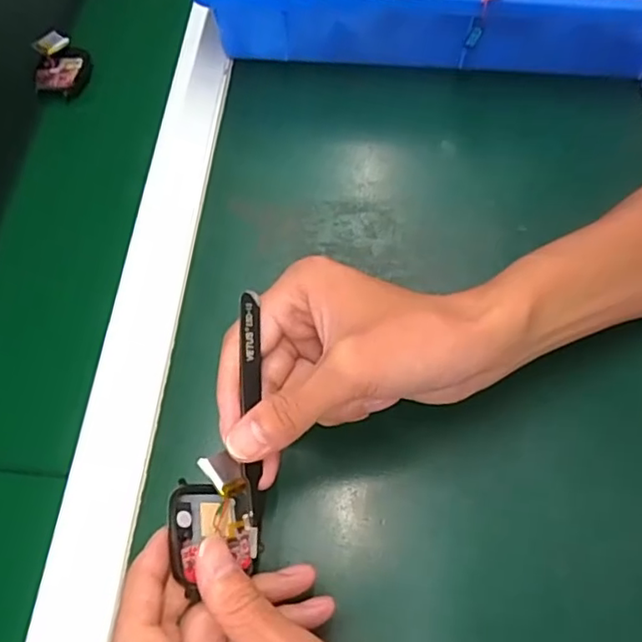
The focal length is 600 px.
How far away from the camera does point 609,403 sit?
1.140 feet

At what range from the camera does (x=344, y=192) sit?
1.337 ft

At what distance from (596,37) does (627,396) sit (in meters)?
0.239

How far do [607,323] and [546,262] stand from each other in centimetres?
5.4

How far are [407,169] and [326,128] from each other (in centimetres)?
6.7

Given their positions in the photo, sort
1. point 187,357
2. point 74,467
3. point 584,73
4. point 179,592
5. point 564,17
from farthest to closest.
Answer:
point 74,467, point 584,73, point 564,17, point 187,357, point 179,592

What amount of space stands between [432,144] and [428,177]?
0.034 meters

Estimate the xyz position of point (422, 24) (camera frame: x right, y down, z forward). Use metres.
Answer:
(0.065, -0.193, 0.418)

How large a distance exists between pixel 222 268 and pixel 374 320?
0.486 ft

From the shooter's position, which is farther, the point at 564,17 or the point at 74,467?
the point at 74,467

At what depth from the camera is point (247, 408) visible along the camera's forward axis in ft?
0.889

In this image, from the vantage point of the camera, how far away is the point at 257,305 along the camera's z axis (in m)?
0.285

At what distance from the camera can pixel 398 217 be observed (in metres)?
0.397

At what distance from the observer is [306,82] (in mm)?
461

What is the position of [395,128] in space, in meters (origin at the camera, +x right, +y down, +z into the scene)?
(0.051, -0.135, 0.447)

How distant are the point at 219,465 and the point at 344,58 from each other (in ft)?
1.055

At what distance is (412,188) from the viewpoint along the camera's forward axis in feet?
1.360

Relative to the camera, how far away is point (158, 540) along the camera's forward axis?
24.3cm

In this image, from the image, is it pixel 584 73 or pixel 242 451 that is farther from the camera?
pixel 584 73

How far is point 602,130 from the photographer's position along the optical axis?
0.443 m

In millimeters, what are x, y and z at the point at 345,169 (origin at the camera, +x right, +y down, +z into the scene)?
(14, -100, 419)

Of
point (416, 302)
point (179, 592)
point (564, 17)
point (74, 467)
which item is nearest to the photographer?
point (179, 592)

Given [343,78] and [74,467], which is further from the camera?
[74,467]
